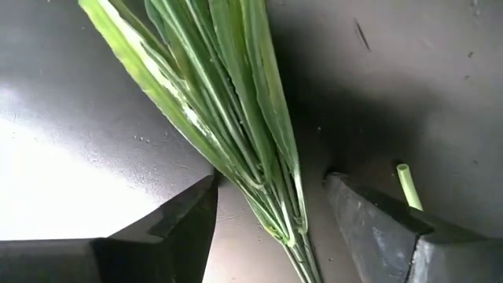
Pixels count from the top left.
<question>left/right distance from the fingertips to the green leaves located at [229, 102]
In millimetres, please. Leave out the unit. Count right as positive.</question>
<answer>-20</answer>
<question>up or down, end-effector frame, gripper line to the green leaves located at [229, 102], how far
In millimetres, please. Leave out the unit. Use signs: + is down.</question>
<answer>-37</answer>
